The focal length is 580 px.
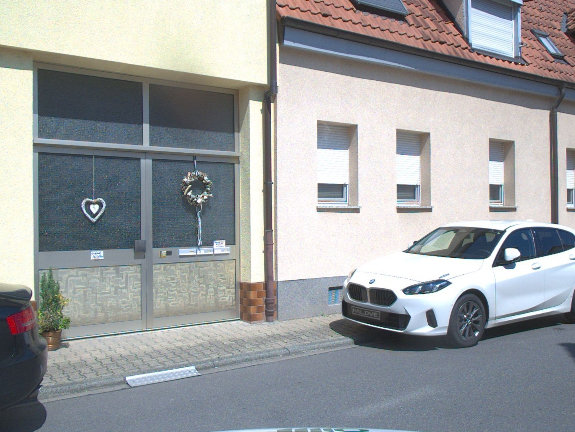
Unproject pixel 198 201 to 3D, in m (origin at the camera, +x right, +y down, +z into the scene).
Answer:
(-1.25, -0.19, 8.11)

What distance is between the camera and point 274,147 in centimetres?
862

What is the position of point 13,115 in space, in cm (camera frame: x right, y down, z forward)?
(-312, -109, 662)

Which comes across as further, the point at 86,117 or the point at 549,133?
the point at 549,133

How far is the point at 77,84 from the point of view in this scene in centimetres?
730

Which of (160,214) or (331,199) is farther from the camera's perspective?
(331,199)

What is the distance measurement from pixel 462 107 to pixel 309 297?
4.76 meters

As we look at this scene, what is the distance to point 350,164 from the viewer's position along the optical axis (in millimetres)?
9664

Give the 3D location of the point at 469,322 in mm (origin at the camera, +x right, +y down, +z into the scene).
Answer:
(2222, 1237, 7066)

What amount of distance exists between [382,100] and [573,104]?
19.4 feet

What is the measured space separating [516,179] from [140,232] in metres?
7.89

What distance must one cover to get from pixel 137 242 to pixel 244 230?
1629 millimetres

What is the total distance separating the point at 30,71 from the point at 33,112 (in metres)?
0.45

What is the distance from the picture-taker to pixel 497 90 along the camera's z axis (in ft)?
37.5

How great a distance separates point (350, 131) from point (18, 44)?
17.0ft

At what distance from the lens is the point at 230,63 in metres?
8.05

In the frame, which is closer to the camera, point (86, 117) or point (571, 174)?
point (86, 117)

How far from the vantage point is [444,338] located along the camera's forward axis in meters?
7.03

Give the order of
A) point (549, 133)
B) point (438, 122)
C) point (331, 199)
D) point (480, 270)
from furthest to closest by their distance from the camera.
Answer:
point (549, 133) → point (438, 122) → point (331, 199) → point (480, 270)

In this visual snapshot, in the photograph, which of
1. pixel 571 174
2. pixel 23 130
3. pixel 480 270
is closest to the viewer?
pixel 23 130

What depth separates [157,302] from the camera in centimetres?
788

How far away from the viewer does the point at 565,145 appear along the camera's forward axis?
42.2ft

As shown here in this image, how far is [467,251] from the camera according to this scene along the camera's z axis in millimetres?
9149
